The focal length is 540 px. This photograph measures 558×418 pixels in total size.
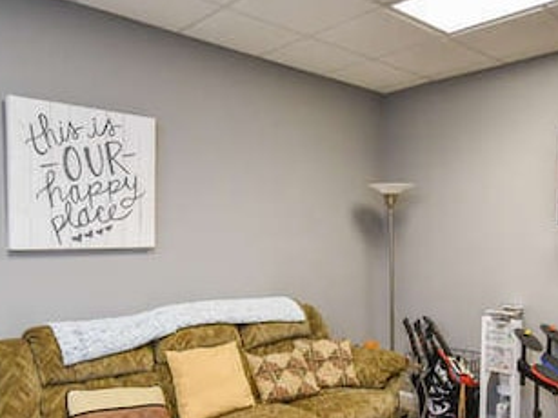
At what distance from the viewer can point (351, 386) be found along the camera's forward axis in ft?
11.1

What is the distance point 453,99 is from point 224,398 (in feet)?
9.30

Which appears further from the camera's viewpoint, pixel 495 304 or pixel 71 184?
pixel 495 304

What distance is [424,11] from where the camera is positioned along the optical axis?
3.02 metres

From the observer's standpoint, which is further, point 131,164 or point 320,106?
point 320,106

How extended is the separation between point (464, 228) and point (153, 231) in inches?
90.6

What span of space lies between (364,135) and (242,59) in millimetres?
1327

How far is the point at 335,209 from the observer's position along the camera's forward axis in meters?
4.42

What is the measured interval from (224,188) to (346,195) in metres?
1.20

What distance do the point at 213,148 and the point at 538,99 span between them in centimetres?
228

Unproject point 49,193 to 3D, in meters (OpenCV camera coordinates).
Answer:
(-1.17, -0.07, 3.00)

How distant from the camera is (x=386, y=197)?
14.8 feet

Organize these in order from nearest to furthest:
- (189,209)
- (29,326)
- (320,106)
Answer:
(29,326) → (189,209) → (320,106)

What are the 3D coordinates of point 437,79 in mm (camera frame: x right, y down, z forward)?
(1281, -1035, 4232)

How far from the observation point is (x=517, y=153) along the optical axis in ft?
12.3

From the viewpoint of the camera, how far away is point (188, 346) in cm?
312

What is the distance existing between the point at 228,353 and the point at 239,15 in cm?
194

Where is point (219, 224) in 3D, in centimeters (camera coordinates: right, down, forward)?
(-38, 11, 371)

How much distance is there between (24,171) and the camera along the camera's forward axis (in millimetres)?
2931

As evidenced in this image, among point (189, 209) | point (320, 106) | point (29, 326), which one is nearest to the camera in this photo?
point (29, 326)

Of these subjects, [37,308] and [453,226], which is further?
[453,226]

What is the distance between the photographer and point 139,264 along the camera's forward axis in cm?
334

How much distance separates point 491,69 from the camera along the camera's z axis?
391 cm
